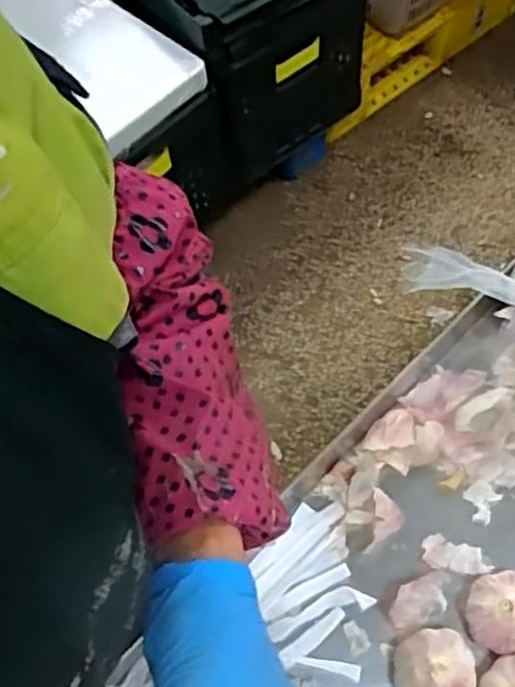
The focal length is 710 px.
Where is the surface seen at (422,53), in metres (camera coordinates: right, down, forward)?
(0.440, -0.752, 1.917)

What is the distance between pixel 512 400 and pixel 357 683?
10.26 inches

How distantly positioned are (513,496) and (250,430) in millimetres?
265

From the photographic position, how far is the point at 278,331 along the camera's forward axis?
5.358ft

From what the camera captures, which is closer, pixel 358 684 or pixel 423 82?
pixel 358 684

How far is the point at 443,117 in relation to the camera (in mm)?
1897

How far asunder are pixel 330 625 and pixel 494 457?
187 millimetres

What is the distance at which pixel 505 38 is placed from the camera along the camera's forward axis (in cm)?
196.9

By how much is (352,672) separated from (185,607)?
22.8 cm

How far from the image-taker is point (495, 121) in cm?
189.6

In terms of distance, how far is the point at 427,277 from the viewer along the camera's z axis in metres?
0.601

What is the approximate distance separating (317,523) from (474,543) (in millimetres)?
122

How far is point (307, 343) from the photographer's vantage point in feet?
5.305

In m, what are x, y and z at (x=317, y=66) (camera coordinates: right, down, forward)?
(0.132, -0.560, 1.527)

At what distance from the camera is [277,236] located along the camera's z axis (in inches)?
69.62

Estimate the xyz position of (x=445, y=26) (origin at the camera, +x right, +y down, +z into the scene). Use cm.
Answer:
(48.9, -80.5, 187.5)

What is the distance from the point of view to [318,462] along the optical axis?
55.8 centimetres

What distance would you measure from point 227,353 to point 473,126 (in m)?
1.681

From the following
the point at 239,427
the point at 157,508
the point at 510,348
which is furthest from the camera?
the point at 510,348

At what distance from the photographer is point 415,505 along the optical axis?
0.537 meters

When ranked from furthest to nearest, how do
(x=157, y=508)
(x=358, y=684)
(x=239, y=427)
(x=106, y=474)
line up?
(x=358, y=684) > (x=239, y=427) > (x=157, y=508) > (x=106, y=474)

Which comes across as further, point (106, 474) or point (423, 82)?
point (423, 82)

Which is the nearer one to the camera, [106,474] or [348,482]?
[106,474]
